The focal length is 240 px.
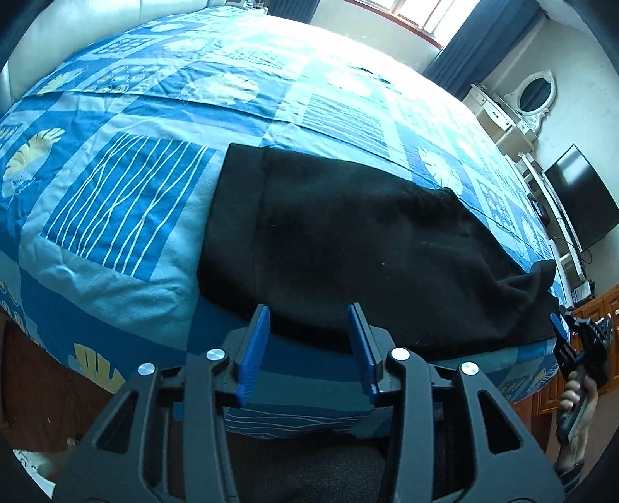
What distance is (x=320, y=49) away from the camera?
59.4 cm

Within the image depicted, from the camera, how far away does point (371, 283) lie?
180 millimetres

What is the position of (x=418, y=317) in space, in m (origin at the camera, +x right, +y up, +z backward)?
(0.094, -0.058, -0.183)

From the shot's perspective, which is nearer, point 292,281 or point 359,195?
point 292,281

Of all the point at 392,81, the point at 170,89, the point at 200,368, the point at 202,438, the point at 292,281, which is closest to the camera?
the point at 202,438

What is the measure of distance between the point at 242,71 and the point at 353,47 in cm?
86.9

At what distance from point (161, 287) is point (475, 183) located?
60.8 centimetres

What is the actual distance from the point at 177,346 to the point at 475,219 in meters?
0.409

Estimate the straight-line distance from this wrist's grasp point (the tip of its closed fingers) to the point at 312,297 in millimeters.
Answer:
30

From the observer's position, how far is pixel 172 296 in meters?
0.144

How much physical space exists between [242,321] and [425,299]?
0.157 metres

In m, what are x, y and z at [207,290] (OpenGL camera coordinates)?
(-0.066, -0.027, -0.144)

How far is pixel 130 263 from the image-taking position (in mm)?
141

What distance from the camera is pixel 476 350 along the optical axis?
204 mm

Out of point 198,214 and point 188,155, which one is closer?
point 198,214

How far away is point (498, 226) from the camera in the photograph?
0.392 meters

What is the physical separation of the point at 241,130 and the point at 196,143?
0.196 ft

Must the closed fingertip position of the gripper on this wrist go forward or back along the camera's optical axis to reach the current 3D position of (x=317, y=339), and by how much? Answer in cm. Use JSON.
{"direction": "forward", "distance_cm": 2.5}

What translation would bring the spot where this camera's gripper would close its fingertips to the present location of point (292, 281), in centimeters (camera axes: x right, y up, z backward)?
(-1.1, 1.4, -3.1)

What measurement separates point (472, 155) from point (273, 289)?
734mm

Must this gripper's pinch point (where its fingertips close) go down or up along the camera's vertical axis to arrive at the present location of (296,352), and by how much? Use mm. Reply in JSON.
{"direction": "down", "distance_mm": 39}

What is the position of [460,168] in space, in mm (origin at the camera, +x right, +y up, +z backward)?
(355, 190, -449)

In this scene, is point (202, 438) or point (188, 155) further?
point (188, 155)

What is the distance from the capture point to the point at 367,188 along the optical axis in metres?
0.223

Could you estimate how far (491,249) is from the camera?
29.6 centimetres

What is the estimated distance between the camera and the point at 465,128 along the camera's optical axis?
29.07 inches

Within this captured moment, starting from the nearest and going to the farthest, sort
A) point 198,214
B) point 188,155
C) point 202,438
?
point 202,438 → point 198,214 → point 188,155
